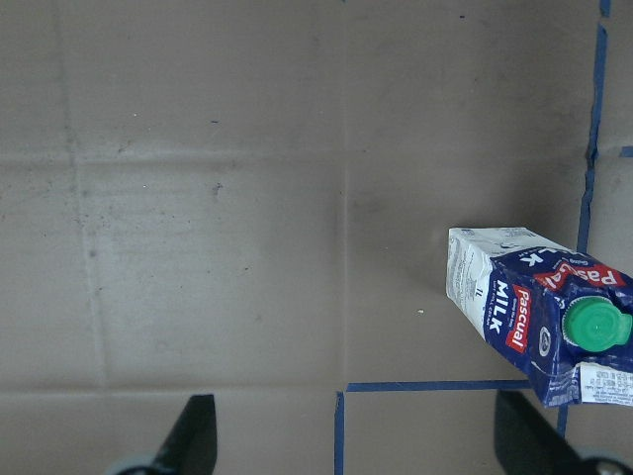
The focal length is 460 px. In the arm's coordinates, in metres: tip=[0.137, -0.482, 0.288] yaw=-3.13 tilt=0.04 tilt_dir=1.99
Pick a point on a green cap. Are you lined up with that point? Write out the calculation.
Green cap: pixel (594, 326)
Spot straight below the gripper: (328, 257)
Error right in the picture ≈ 0.147 m
Error up in the picture ≈ -0.010 m
Picture right, in the arm's axes = (cos(yaw), sin(yaw)) = (cos(-3.13), sin(-3.13)) = (-1.000, -0.012)
Picture up, in the arm's axes = (-sin(yaw), cos(yaw)) = (0.012, -1.000)
Move = error right × picture right + error up × picture up = 0.147 × (-1.000, -0.012) + (-0.010) × (0.012, -1.000) = (-0.147, 0.008) m
Goal = tip + move = (0.137, -0.482) + (-0.147, 0.008) = (-0.010, -0.474) m
Length of the move = √((-0.147)² + 0.008²) = 0.147 m
Lined up (within 0.02 m)? 0.147 ≥ 0.02, so no
